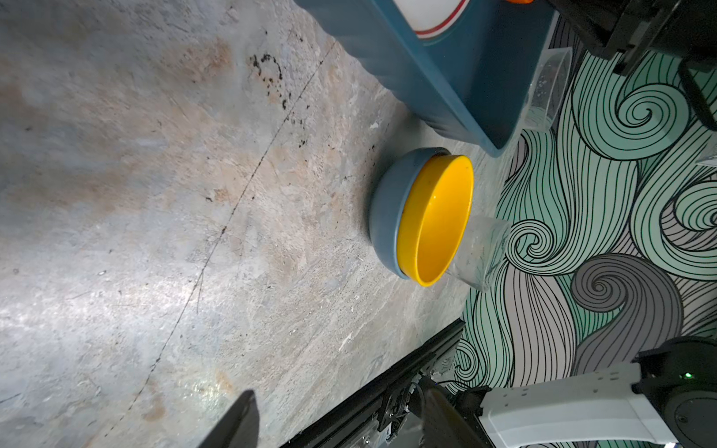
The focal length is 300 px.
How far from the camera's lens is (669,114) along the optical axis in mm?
606

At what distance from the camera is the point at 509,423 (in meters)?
0.373

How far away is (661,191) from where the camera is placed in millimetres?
609

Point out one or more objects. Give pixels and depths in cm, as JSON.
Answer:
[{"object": "blue bowl", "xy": [386, 209], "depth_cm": 24.7}]

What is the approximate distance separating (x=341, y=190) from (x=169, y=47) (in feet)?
0.464

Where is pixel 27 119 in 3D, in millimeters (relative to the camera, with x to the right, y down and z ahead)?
(-113, -33, 95)

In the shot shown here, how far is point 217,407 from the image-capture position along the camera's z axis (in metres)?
0.196

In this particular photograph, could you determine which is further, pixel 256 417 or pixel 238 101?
pixel 238 101

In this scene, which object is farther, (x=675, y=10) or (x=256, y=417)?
(x=675, y=10)

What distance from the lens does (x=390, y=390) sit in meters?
0.451

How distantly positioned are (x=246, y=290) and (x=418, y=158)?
16.4cm

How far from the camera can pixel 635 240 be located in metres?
0.625

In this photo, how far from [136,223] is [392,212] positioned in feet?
0.558

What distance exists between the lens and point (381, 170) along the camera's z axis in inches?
10.98

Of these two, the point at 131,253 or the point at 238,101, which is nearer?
the point at 131,253

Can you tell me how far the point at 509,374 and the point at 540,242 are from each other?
307 millimetres

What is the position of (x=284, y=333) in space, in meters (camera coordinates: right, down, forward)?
(-0.060, 0.082, 0.231)

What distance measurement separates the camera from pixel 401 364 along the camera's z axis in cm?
50.3
